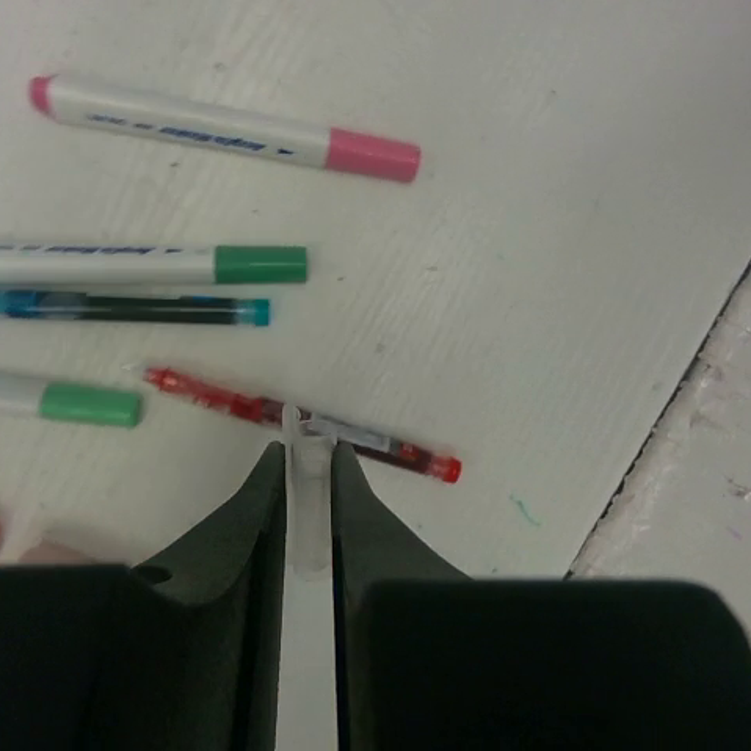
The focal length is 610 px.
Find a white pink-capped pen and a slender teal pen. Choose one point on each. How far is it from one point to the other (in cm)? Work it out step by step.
White pink-capped pen: at (221, 138), depth ≈ 19.5 cm
Slender teal pen: at (87, 308), depth ≈ 19.8 cm
Offset across the image ≈ 7.0 cm
Depth offset = 19.8 - 19.5 = 0.3 cm
Total distance = √(offset across the image² + depth offset²) = √(7.0² + 0.3²) = 7.0 cm
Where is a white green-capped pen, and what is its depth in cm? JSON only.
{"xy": [112, 261], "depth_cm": 19.5}
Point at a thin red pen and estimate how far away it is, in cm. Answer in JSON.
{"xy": [206, 392], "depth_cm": 20.9}
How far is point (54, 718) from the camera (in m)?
0.04
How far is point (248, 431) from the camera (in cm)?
21.8
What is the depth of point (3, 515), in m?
0.21
